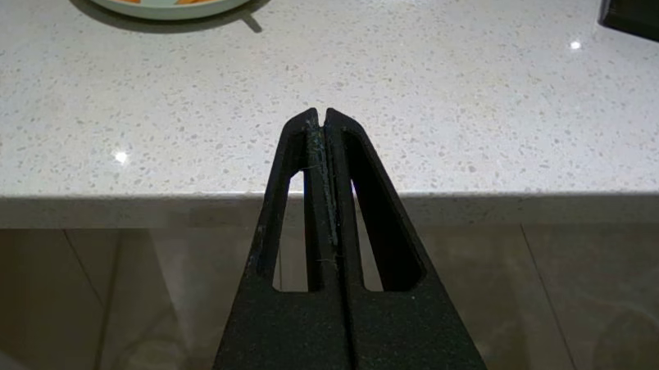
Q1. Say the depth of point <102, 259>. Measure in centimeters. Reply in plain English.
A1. Relative to the camera, point <102, 259> sits at a depth of 101.1 centimeters.

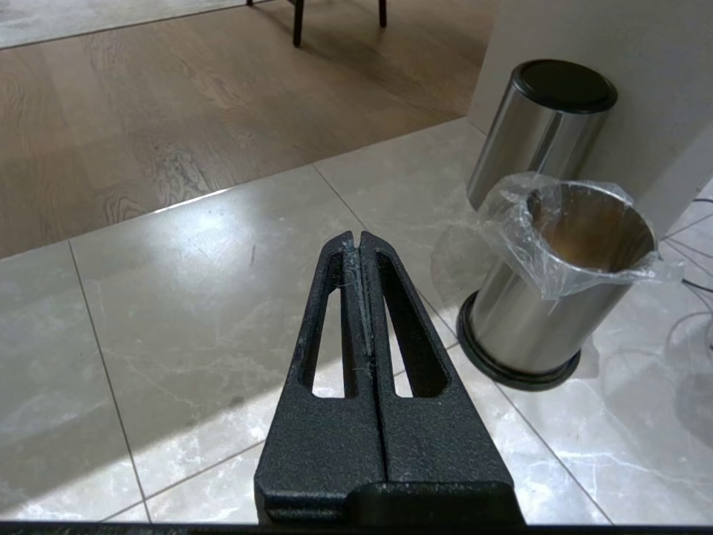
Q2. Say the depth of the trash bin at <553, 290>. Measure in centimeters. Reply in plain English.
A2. Relative to the camera, the trash bin at <553, 290> sits at a depth of 65.1 centimeters.

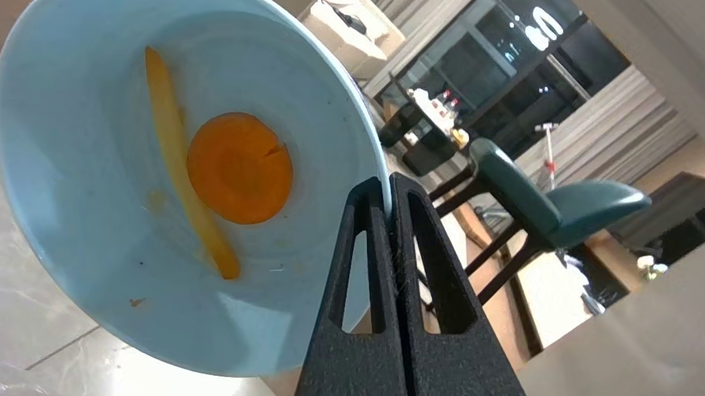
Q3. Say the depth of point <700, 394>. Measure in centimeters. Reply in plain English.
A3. Relative to the camera, point <700, 394> sits at a depth of 43.7 centimeters.

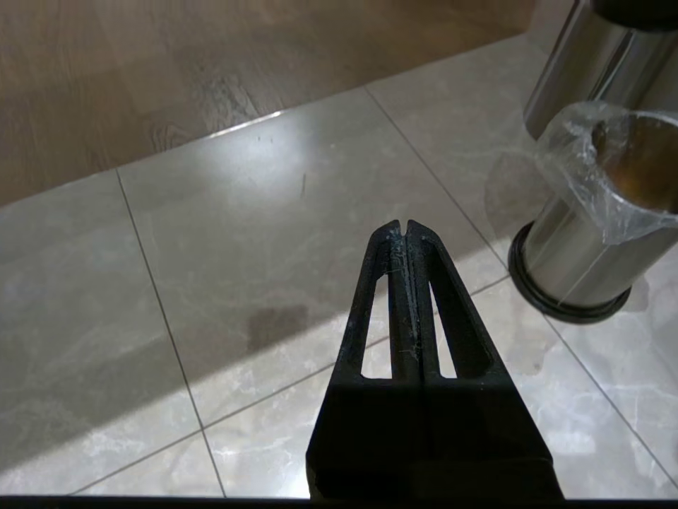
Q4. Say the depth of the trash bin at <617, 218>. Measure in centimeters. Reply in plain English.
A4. Relative to the camera, the trash bin at <617, 218> sits at a depth of 55.4 centimeters.

